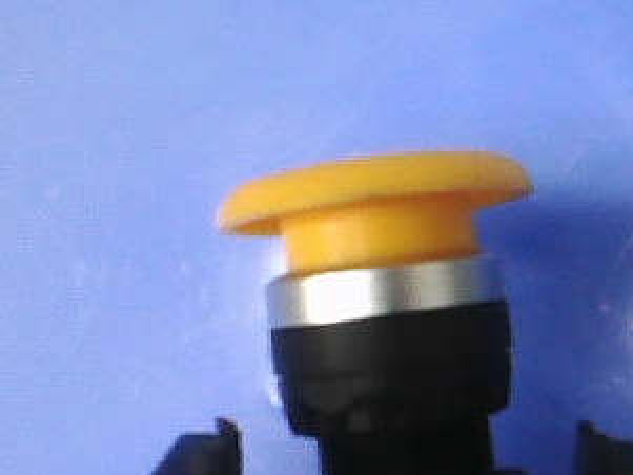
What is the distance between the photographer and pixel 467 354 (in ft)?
0.36

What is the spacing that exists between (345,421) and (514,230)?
0.06m

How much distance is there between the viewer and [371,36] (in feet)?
0.55

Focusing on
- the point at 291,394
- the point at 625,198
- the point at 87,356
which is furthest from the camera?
the point at 87,356

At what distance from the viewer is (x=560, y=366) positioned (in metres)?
0.16

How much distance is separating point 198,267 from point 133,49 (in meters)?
0.04

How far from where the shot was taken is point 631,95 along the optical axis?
0.16 m

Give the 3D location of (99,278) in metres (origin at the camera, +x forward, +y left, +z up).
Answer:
(0.176, 0.036, -0.007)

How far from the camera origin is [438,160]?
111 mm

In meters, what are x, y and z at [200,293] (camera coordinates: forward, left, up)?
(0.172, 0.019, -0.009)

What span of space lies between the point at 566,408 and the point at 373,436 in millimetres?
56

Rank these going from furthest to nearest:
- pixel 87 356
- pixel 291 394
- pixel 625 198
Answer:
pixel 87 356 → pixel 625 198 → pixel 291 394

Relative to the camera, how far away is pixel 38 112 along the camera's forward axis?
0.18 meters

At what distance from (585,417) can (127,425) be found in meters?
0.07

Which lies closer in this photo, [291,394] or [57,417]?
[291,394]

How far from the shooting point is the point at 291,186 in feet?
0.37

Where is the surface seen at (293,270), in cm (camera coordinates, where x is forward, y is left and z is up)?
(11.8, 0.3, -0.4)

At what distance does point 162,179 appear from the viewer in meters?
0.17

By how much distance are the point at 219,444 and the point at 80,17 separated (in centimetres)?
9.1

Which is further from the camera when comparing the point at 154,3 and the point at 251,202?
the point at 154,3

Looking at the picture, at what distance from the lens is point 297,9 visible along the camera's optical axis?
0.562 ft

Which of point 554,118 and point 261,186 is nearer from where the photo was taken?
point 261,186

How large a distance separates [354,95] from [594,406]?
6.2 cm
